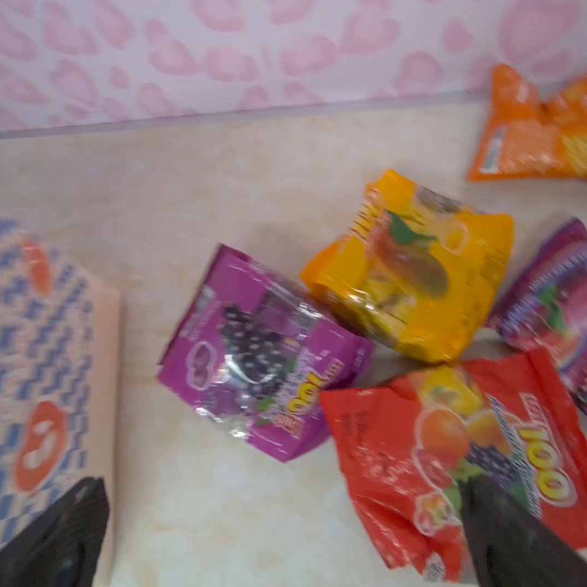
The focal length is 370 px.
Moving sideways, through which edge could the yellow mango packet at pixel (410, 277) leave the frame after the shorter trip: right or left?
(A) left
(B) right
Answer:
(B)
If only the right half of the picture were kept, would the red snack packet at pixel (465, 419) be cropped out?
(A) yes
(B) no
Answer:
(B)
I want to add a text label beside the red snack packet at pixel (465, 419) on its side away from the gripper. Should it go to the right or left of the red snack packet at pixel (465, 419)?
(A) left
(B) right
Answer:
(B)
